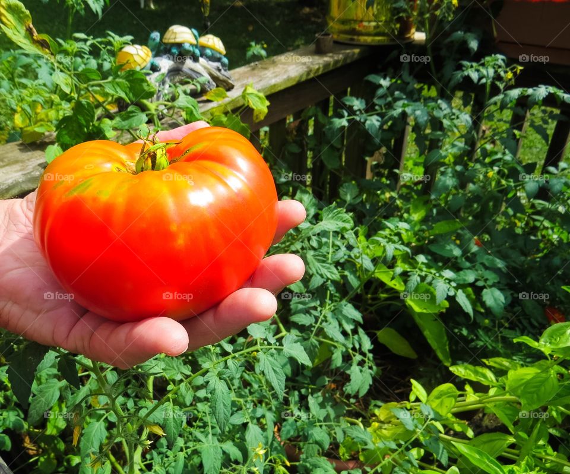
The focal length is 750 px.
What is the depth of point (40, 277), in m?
0.428
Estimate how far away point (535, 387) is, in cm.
46.8
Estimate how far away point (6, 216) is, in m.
0.469
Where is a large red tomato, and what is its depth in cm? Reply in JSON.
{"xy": [157, 223], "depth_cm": 37.0}
